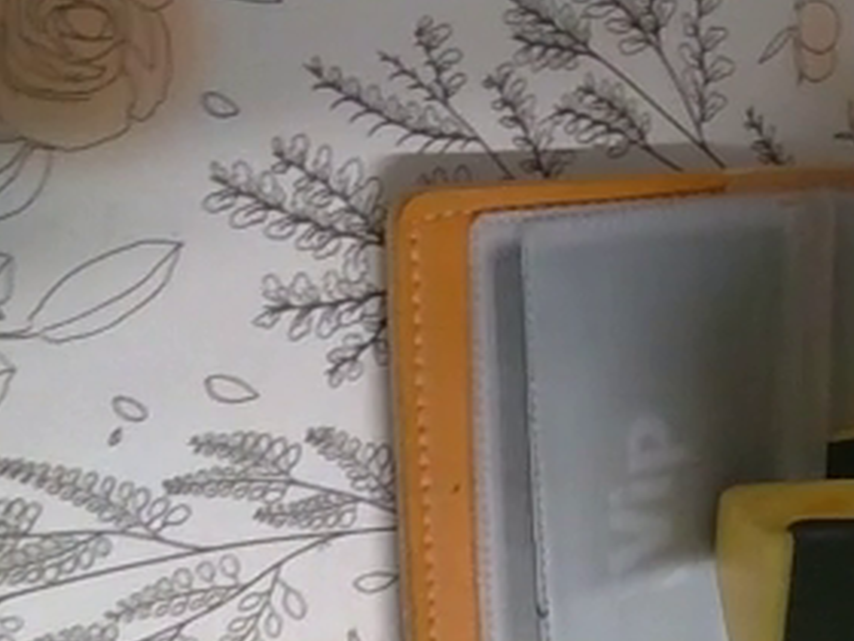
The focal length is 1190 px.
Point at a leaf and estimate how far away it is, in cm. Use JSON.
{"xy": [114, 285], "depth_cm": 14.8}
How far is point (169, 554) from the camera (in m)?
0.16
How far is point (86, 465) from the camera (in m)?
0.15
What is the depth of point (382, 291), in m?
0.17
